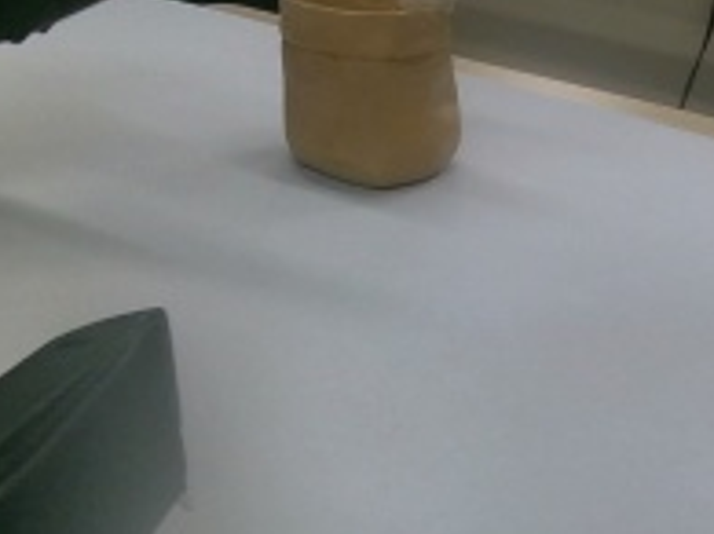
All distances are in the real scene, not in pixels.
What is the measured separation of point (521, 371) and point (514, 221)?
0.354 feet

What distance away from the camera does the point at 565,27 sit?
1.562 metres

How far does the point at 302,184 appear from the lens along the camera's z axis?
0.375m

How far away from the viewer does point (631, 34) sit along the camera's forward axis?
148.5cm

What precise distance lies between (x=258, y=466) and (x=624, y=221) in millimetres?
202

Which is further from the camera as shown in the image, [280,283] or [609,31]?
[609,31]

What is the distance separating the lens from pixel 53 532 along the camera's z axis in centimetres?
6.8

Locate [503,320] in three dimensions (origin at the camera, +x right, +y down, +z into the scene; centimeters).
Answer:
(5.2, 1.9, 27.5)

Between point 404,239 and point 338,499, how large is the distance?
142mm

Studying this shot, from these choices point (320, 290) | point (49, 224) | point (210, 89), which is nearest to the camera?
point (320, 290)

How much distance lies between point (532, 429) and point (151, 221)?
191 millimetres

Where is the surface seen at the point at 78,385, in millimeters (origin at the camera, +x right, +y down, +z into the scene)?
(-24, 11, 75)

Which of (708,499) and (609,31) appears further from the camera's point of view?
(609,31)

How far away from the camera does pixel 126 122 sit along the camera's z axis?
0.447 metres

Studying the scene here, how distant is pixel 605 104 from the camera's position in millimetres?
547

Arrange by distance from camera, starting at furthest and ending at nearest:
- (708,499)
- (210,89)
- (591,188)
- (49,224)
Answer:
(210,89) > (591,188) > (49,224) > (708,499)

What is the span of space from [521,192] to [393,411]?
16.6cm

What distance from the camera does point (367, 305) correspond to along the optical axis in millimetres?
286

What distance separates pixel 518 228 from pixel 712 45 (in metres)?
1.286

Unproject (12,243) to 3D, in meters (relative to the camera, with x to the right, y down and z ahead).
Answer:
(-0.129, -0.009, 0.330)

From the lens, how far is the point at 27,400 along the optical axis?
0.236 feet

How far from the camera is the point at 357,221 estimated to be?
0.343 m
